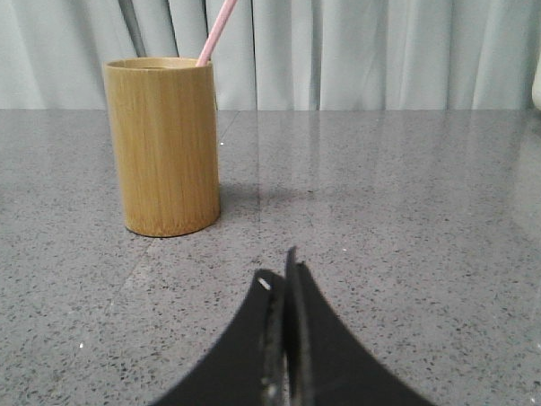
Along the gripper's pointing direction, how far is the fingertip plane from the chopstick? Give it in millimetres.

245 millimetres

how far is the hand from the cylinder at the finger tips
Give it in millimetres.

230 millimetres

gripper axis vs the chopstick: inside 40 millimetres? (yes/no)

No

